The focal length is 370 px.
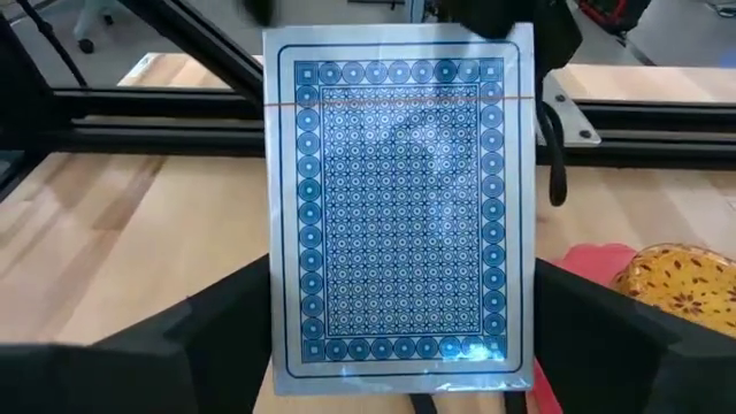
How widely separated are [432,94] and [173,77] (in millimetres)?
382

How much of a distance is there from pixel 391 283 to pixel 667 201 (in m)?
0.286

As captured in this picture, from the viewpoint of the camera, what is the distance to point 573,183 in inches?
11.36

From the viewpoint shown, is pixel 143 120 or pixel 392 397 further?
pixel 143 120

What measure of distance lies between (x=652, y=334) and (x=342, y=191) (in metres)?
0.067

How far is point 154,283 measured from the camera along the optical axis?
0.221 metres

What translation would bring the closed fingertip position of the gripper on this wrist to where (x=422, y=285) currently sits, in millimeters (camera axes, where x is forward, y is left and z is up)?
(-16, -3, -1)

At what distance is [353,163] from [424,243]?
0.027m

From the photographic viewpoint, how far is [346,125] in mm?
92

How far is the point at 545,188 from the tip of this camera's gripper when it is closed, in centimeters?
21.8

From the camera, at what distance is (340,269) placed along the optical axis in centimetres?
9.5

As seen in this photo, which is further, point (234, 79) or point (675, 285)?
point (234, 79)

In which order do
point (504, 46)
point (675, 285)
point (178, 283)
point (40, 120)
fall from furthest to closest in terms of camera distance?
point (40, 120) → point (178, 283) → point (675, 285) → point (504, 46)

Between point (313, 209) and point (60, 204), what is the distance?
27.0 cm

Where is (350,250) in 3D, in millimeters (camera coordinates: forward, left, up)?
(95, 4, -10)

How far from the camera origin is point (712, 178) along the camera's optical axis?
296 millimetres

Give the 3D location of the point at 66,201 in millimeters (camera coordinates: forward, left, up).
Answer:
(267, 219, 5)

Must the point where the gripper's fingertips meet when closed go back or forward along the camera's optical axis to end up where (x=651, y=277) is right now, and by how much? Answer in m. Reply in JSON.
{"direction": "forward", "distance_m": 0.049}

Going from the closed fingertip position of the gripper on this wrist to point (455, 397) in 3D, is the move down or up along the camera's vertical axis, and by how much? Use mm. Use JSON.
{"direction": "down", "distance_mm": 75}

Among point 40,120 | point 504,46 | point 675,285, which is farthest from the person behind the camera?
point 40,120

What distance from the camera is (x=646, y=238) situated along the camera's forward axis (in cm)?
25.2

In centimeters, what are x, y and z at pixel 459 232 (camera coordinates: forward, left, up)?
(9.2, -2.3, -0.6)

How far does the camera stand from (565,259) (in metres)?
0.215

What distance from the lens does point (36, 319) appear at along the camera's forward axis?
0.667ft

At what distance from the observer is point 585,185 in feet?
0.941

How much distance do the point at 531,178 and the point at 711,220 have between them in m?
0.270

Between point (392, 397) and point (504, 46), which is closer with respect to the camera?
point (504, 46)
